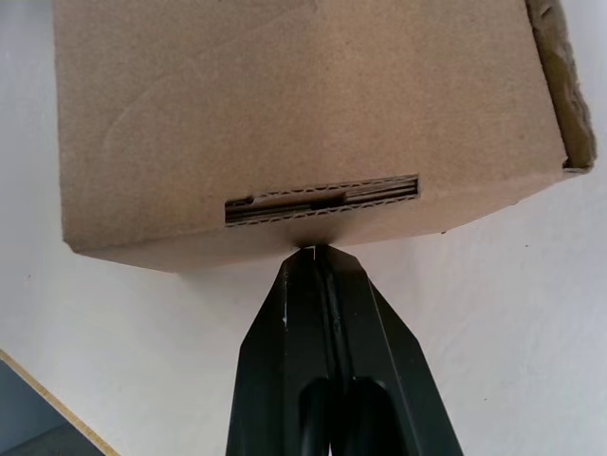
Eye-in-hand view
(1) is point [137, 78] closer than 9.7 cm to the camera
Solution: yes
(2) Which is the more faraway one, point [126, 363] or point [569, 172]? Answer in a sentence.
Solution: I think point [126, 363].
(3) Report the depth value at point [258, 152]. Roughly is fine. Tell me briefly.
Solution: Estimated at 6 cm.
(4) Is point [397, 43] or point [436, 293] the nearer one? Answer in a sentence.
Solution: That would be point [397, 43].
